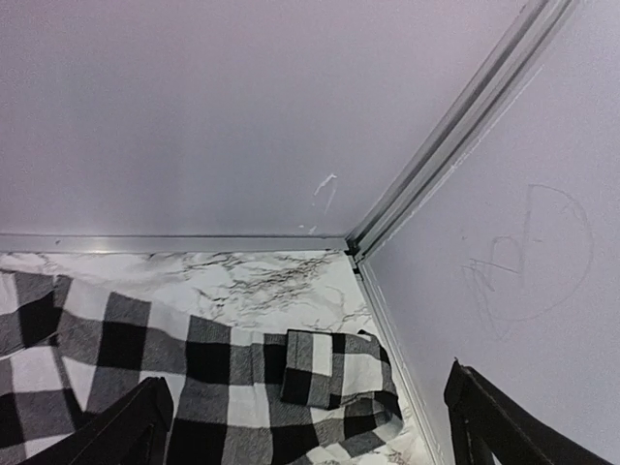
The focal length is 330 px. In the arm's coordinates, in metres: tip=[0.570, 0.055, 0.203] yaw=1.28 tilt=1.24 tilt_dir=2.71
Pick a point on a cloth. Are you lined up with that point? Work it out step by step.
Cloth: at (297, 396)
Going straight down, the gripper lands at: (214, 445)
Gap right in the picture ≈ 0.068 m
Gap up in the picture ≈ 0.051 m
Picture right, in the arm's axes = (cos(yaw), sin(yaw)) = (cos(1.28), sin(1.28)) = (0.287, 0.958)
Picture up, in the arm's axes = (-sin(yaw), cos(yaw)) = (-0.958, 0.287)
Move = gap right × picture right + gap up × picture up = 0.068 × (0.287, 0.958) + 0.051 × (-0.958, 0.287) = (-0.029, 0.080) m
Goal = tip + move = (0.570, 0.055) + (-0.029, 0.080) = (0.541, 0.135) m
Distance to move = √((-0.029)² + 0.080²) = 0.085 m
Lined up (within 0.02 m)? 0.085 ≥ 0.02, so no
